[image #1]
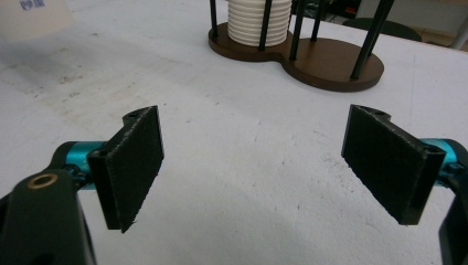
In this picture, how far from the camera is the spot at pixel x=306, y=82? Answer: The spot at pixel x=306, y=82 sits 23.2 centimeters from the camera.
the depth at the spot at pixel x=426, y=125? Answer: The depth of the spot at pixel x=426, y=125 is 19.2 centimeters.
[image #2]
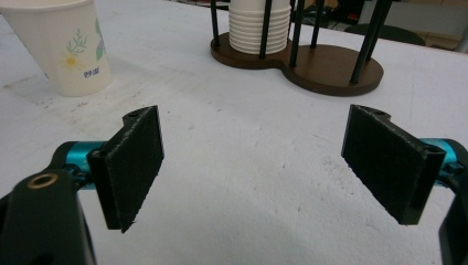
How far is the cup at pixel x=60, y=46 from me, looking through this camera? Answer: From the viewpoint of this photo, the cup at pixel x=60, y=46 is 19.7 centimeters away.
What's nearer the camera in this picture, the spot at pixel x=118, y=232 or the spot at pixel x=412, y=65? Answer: When the spot at pixel x=118, y=232 and the spot at pixel x=412, y=65 are compared by distance to the camera, the closer is the spot at pixel x=118, y=232.
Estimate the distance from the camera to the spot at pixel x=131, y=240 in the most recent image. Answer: The photo places the spot at pixel x=131, y=240 in the most recent image at a depth of 12.4 centimeters.
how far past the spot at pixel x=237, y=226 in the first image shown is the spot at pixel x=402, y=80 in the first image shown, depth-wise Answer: Relative to the camera, the spot at pixel x=402, y=80 in the first image shown is deeper than the spot at pixel x=237, y=226 in the first image shown by 12.0 centimeters.
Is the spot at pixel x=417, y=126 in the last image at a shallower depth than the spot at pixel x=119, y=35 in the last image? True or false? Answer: True
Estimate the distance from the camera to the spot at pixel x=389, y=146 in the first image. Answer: The camera sees the spot at pixel x=389, y=146 in the first image at a depth of 8.1 centimeters.
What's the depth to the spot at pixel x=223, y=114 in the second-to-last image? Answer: The camera is separated from the spot at pixel x=223, y=114 in the second-to-last image by 19.6 centimeters.
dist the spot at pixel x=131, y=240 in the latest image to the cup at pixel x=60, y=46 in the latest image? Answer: In the real scene, the spot at pixel x=131, y=240 in the latest image and the cup at pixel x=60, y=46 in the latest image are separated by 17.3 centimeters, point to point.
